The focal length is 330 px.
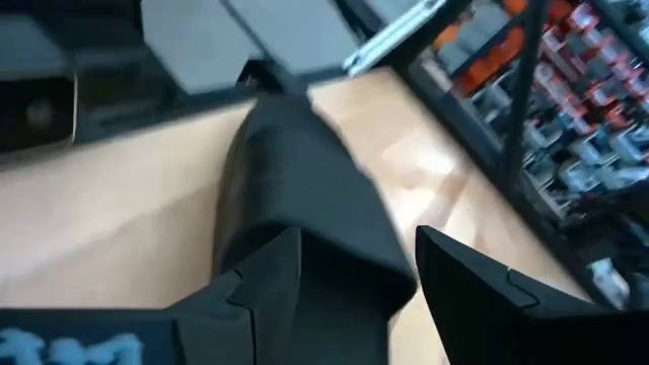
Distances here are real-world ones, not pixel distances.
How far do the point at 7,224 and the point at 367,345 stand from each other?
162 mm

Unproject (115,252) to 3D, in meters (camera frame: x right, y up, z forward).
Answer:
(-0.090, -0.030, 0.139)

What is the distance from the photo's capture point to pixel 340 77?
34.7 cm

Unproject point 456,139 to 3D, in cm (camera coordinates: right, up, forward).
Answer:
(17.1, 5.6, 42.8)

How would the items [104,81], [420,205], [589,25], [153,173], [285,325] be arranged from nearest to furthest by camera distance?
[285,325]
[104,81]
[153,173]
[420,205]
[589,25]

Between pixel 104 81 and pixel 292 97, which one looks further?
pixel 292 97

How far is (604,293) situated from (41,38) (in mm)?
578

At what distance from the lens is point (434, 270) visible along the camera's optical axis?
8.9 centimetres

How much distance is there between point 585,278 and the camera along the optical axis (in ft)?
1.372

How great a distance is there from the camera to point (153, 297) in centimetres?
13.8

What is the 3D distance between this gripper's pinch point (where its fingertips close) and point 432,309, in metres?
0.031

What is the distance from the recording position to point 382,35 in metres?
0.369

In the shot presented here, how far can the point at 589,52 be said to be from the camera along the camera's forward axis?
1.550 meters

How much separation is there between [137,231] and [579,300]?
0.159m

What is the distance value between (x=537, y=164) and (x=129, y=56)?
209.2 centimetres

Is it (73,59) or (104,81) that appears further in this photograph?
(104,81)

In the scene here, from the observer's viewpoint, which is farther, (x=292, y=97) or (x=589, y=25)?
(x=589, y=25)

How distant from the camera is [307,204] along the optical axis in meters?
0.147

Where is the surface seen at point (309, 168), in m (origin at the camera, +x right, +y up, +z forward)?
(-0.008, 0.007, 0.170)

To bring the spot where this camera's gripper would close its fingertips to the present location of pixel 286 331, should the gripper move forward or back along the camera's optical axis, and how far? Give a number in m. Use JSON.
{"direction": "back", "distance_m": 0.024}

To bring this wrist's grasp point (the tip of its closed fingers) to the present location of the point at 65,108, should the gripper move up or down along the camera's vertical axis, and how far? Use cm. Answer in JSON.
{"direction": "up", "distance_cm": 4.8}

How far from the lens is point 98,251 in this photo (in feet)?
0.444

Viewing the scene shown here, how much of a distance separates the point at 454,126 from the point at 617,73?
165.7 centimetres

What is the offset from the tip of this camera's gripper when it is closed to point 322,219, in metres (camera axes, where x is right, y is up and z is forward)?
(-0.012, 0.002, 0.037)

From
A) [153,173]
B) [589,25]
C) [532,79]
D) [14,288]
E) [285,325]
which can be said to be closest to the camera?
[285,325]

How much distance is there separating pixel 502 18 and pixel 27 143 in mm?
2301

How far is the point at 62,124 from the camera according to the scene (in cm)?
13.4
